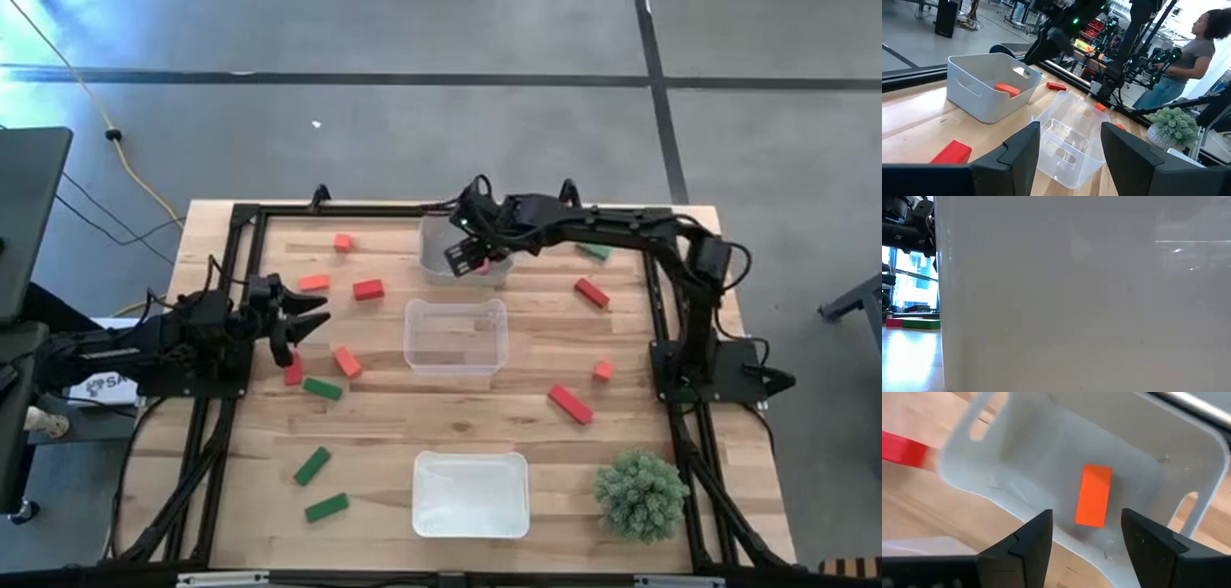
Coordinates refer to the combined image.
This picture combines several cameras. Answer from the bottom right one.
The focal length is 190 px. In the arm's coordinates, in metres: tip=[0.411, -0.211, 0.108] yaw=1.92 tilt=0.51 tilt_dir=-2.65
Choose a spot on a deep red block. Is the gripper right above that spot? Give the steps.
Deep red block: pixel (901, 454)
Going straight down, the gripper lands at: (1088, 514)
Error right in the image ≈ -0.201 m
Error up in the image ≈ 0.064 m
Image right, in the arm's axes = (cos(yaw), sin(yaw)) = (cos(1.92), sin(1.92)) = (-0.342, 0.940)
Image up, in the arm's axes = (-sin(yaw), cos(yaw)) = (-0.940, -0.342)
Move = error right · image right + error up · image up = -0.201 · (-0.342, 0.940) + 0.064 · (-0.940, -0.342) = (0.009, -0.211) m
Target = tip + move = (0.411, -0.211) + (0.009, -0.211) = (0.420, -0.422) m
Length of the move = √(0.009² + (-0.211)²) = 0.211 m
Lined up (within 0.02 m)? 0.211 ≥ 0.02, so no
